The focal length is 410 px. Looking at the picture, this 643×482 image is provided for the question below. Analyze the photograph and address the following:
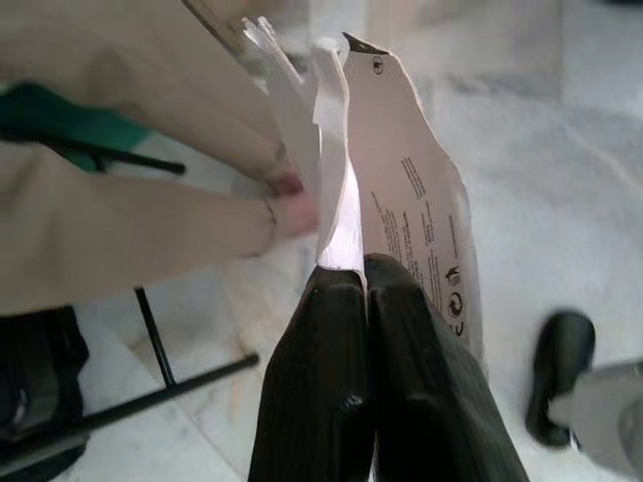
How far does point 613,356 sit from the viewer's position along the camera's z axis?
1.763 ft

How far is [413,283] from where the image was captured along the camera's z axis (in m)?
0.073

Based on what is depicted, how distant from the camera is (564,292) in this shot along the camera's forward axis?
22.21 inches

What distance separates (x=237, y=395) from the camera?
75.6 cm

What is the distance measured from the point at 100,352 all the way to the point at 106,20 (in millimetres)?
820

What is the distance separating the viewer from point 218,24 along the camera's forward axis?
71.6 centimetres

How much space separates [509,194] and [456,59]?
0.238 metres

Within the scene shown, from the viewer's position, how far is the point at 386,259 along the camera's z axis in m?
0.087

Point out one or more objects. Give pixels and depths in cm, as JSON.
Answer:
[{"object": "flat white wrapper", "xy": [402, 192], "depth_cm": 14.7}]

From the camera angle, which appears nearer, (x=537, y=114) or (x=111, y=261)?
(x=111, y=261)

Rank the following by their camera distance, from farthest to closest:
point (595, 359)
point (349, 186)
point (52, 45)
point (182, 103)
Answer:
point (595, 359), point (182, 103), point (52, 45), point (349, 186)

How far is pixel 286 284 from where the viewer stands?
712 millimetres

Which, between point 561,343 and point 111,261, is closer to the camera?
point 111,261

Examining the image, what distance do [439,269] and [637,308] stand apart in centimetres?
56.0

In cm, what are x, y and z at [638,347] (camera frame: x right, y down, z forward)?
(41.8, 14.3, 53.0)

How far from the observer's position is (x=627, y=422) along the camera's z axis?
30.6 centimetres

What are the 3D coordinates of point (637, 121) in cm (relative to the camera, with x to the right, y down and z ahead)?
(43.9, -16.7, 55.8)

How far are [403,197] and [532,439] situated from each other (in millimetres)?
583
